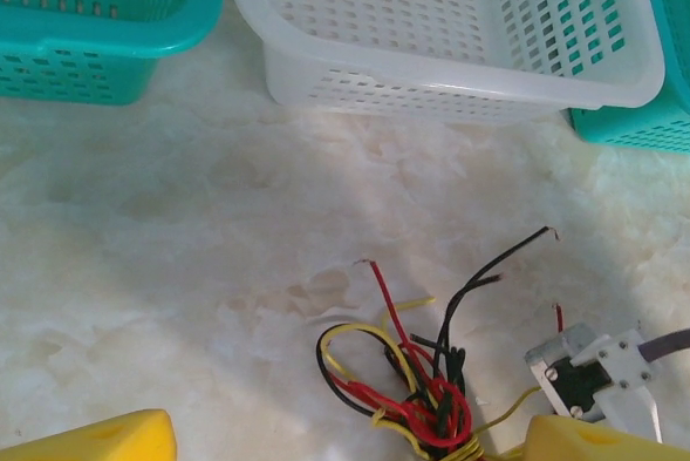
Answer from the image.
- How far away is the white basket at x=349, y=66 from the hand's fingertips (millimetres)? No need to be exact. Just the number.
= 165
- Where along the depth axis is the teal basket at x=81, y=42, counting from the camera (millimetres)? No need to be exact. Just the number.
= 163
- To grab the teal basket at x=81, y=42, do I steer left or right?
= left
